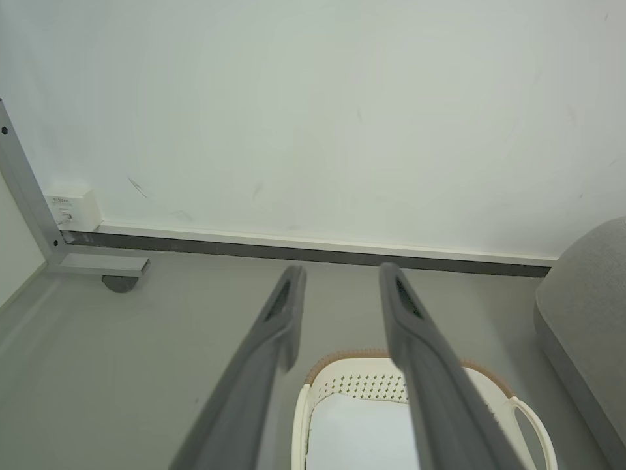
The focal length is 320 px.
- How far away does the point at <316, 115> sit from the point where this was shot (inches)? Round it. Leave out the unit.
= 25
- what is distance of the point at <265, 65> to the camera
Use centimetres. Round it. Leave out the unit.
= 59
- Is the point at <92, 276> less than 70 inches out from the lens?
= yes
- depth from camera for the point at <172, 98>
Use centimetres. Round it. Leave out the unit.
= 64
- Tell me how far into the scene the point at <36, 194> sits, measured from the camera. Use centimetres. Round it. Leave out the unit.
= 60
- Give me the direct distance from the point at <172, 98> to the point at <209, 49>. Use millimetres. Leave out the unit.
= 120
